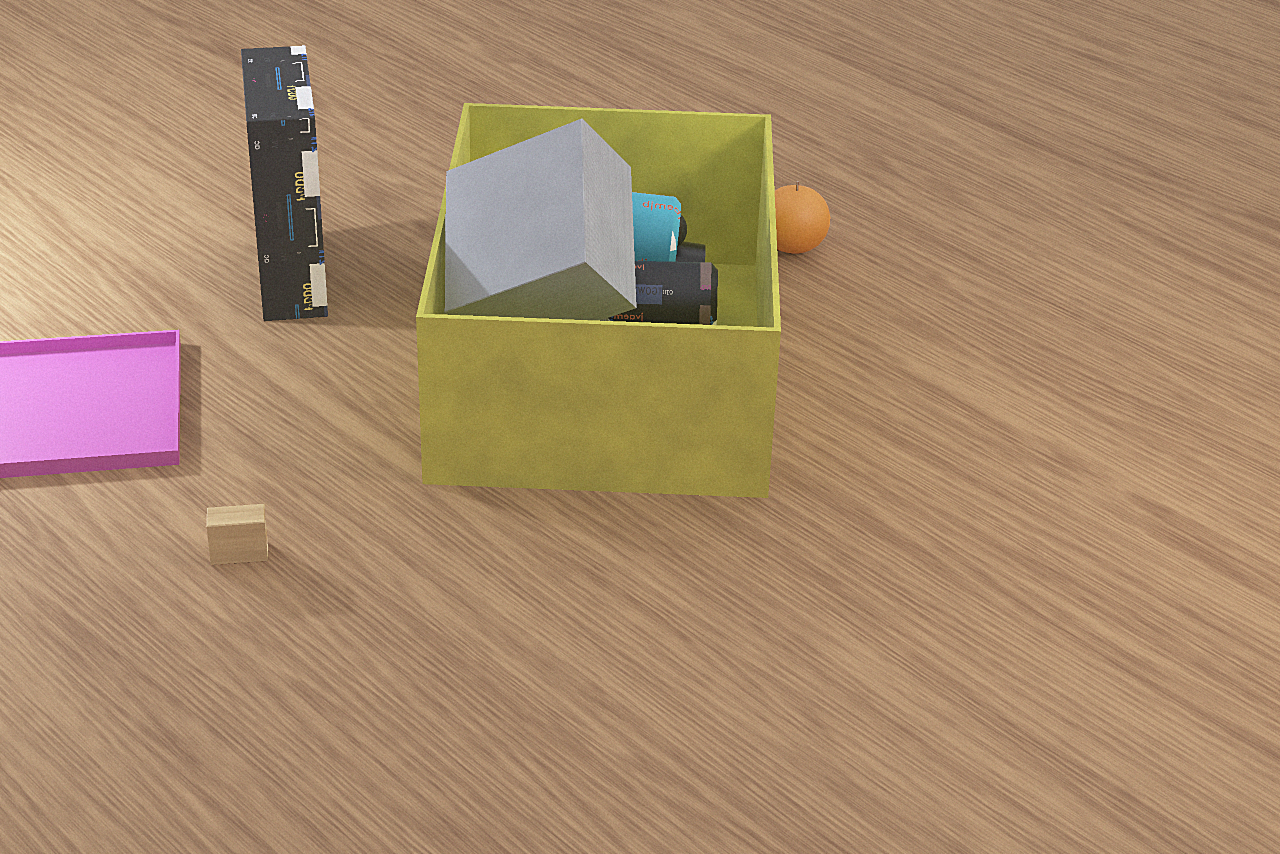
How far into the scene is pixel (605, 349), counting from the camera, in metres? A rough figure will do.
=> 1.8
is pixel (238, 306) behind pixel (1071, 132) depth-wise
(Y/N)
=> N
By how much does the camera's distance to the box at (285, 182) exceed its distance to pixel (898, 725), in metres? A rough figure will do.
=> 0.4
